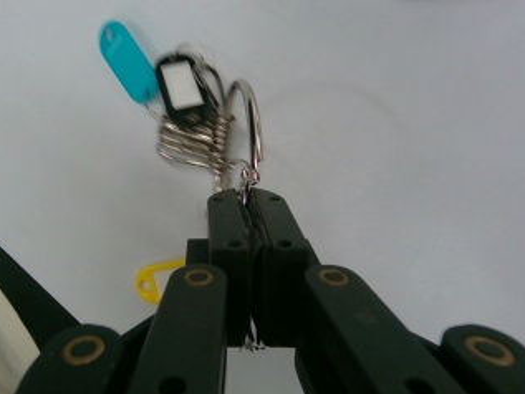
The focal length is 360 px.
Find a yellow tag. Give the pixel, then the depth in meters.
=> x=153, y=280, 0.204 m
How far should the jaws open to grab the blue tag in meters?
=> about 0.020 m
